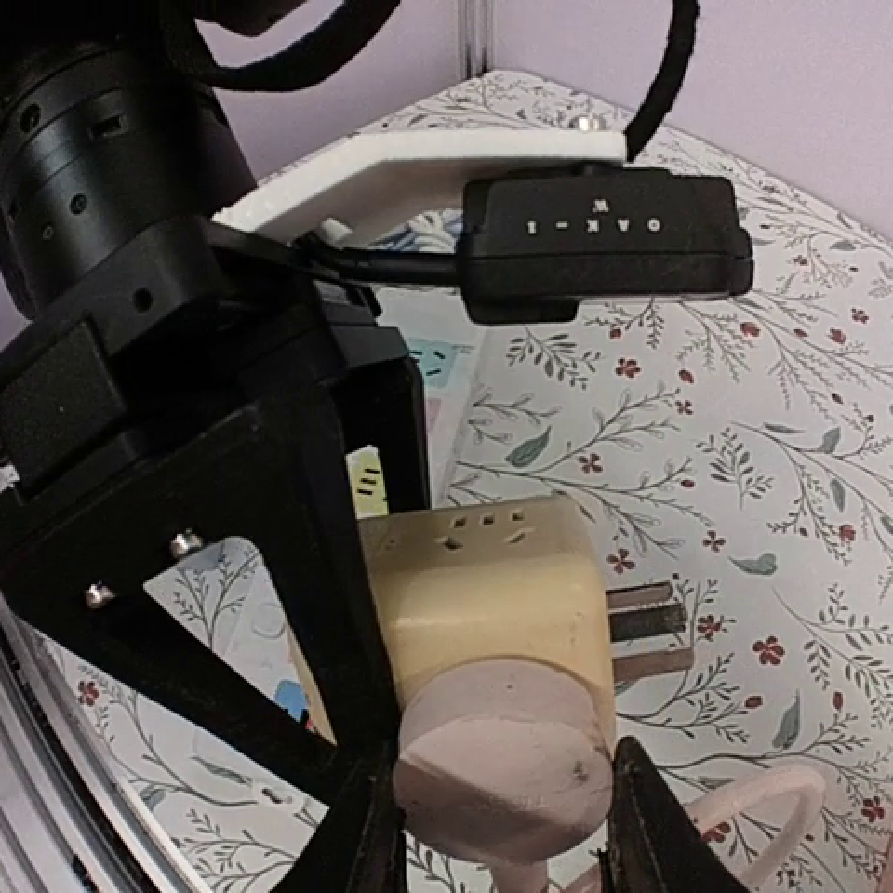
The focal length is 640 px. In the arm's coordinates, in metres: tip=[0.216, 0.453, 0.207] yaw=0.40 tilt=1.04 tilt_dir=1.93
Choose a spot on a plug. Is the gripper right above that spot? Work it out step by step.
Plug: at (503, 763)
Spot straight below the gripper: (502, 771)
Offset right in the image ≈ -0.001 m
Offset up in the image ≈ 0.000 m
Image right, in the arm's axes = (cos(yaw), sin(yaw)) = (cos(0.40), sin(0.40)) = (0.921, 0.389)
Image up, in the arm's axes = (-sin(yaw), cos(yaw)) = (-0.389, 0.921)
Move = offset right * image right + offset up * image up = -0.001 * (0.921, 0.389) + 0.000 * (-0.389, 0.921) = (-0.001, 0.000) m
New position = tip + move = (0.216, 0.453) + (-0.001, 0.000) = (0.215, 0.453) m
Distance to move = sqrt((-0.001)^2 + 0.000^2) = 0.001 m
Lined up (within 0.02 m)? 0.001 < 0.02, so yes
